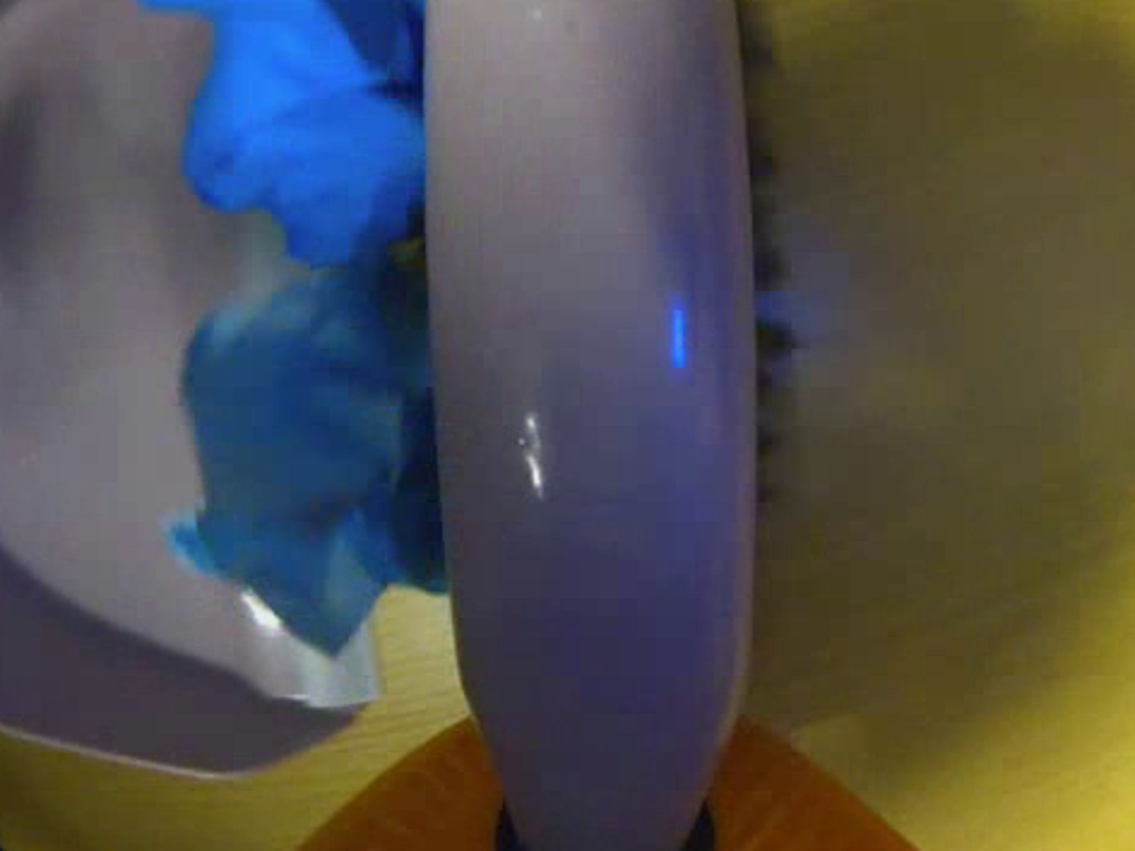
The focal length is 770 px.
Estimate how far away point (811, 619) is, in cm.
13.0
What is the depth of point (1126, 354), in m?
0.11
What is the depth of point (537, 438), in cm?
8.2
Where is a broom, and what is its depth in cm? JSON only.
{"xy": [595, 316], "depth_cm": 7.9}
